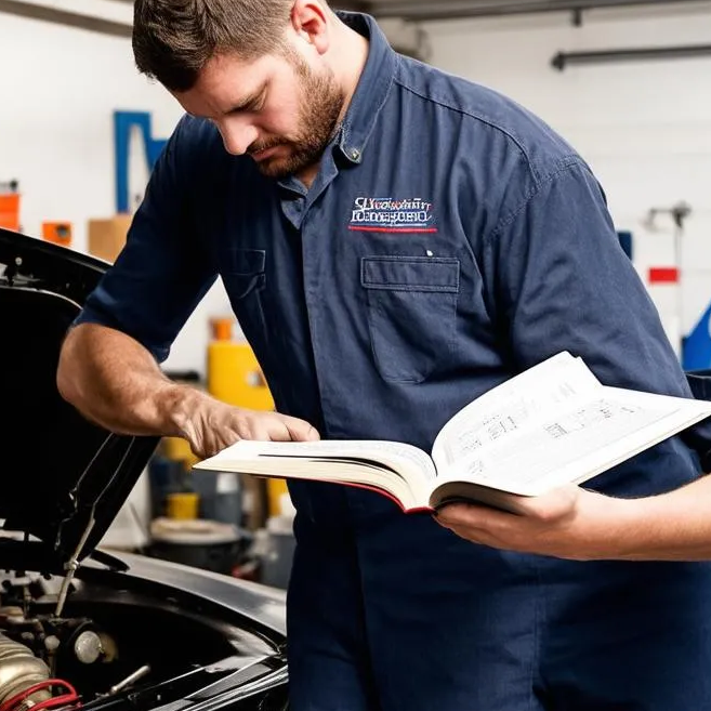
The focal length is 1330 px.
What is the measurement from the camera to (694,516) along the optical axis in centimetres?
139

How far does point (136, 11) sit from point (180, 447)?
5634mm

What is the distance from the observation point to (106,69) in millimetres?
7373

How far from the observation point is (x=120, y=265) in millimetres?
1963

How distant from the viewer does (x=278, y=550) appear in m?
6.22

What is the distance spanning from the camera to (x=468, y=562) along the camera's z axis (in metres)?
1.58

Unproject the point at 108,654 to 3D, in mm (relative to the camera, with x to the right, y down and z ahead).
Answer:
(-462, 559, 2480)

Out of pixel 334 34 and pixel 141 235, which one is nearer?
pixel 334 34

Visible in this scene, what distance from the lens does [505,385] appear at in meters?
1.49

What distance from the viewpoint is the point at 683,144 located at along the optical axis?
27.9 feet

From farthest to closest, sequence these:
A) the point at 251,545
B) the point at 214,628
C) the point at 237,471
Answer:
1. the point at 251,545
2. the point at 214,628
3. the point at 237,471

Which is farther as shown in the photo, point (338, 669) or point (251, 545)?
point (251, 545)

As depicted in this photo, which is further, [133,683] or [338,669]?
[133,683]

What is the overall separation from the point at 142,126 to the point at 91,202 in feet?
1.78

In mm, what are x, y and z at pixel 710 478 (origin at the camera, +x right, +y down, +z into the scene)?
(389, 135, 1458)

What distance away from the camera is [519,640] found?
1.57 meters

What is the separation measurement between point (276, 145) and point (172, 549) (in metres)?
4.47

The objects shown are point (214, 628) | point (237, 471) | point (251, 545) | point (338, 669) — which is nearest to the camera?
point (237, 471)

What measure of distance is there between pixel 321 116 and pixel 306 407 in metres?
0.36

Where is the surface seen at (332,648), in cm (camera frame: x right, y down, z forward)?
(-3, 38, 173)

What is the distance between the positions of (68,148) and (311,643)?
18.8 ft

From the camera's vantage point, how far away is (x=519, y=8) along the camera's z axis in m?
8.74

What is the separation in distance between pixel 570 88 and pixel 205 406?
7561 mm
